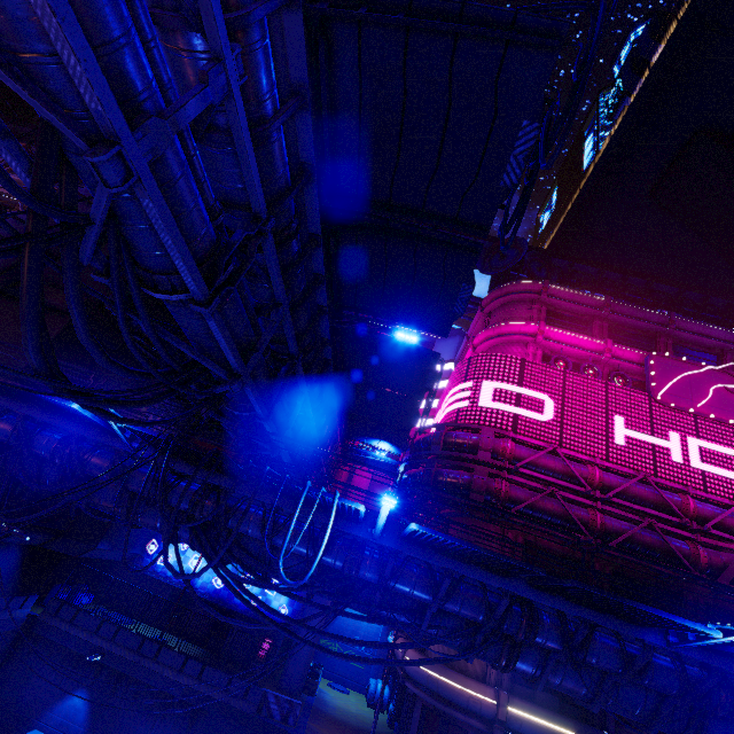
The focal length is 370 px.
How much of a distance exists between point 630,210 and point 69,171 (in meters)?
67.7

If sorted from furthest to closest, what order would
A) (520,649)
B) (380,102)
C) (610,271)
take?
(610,271) → (520,649) → (380,102)

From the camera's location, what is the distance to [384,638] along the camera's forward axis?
96.7ft

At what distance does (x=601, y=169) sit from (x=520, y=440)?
55.4m

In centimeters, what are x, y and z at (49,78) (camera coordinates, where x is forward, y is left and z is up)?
(370, 319, 291)

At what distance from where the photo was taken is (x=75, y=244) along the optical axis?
5.00 m

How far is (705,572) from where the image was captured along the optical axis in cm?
1858

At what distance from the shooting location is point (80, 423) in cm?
1111

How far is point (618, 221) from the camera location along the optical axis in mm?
55438

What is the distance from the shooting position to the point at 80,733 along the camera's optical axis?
1712 centimetres

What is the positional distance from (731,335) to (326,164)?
3624cm

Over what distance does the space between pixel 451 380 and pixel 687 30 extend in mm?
50989

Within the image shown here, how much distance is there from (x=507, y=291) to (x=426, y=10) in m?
28.5

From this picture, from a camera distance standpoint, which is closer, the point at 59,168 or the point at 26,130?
the point at 59,168

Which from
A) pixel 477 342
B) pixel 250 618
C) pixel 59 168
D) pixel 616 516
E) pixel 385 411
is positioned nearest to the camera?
pixel 59 168

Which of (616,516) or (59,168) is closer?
(59,168)

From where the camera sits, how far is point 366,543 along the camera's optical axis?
458 inches

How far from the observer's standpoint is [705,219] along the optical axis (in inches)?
1791

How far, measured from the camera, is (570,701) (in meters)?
18.4

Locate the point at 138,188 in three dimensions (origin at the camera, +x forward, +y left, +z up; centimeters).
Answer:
(434, 271, 211)

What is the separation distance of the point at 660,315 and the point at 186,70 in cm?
3580

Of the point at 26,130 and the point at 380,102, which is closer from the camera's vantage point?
the point at 380,102

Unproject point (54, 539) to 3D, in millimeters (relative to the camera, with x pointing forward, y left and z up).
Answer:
(20641, 17577, -9708)
